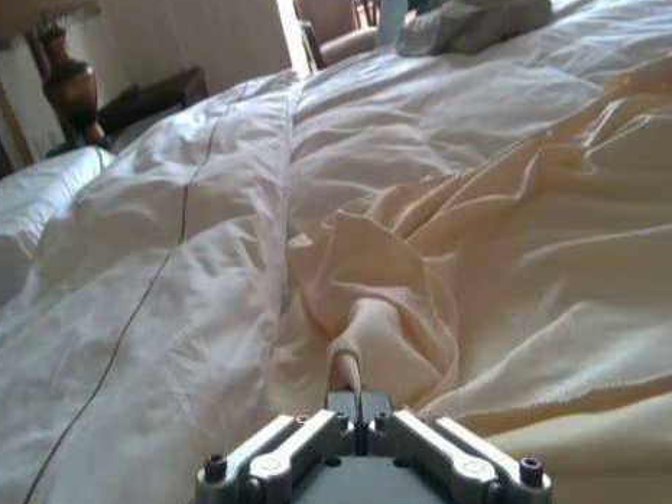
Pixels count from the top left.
depth order the spot at pixel x=7, y=428 vs the spot at pixel x=496, y=33 - farther:
the spot at pixel x=496, y=33
larger camera distance the spot at pixel x=625, y=124 or the cream fabric at x=375, y=329:
the spot at pixel x=625, y=124
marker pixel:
not found
depth reading for the spot at pixel x=91, y=57:
281.2 centimeters
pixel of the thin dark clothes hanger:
thin dark clothes hanger not visible
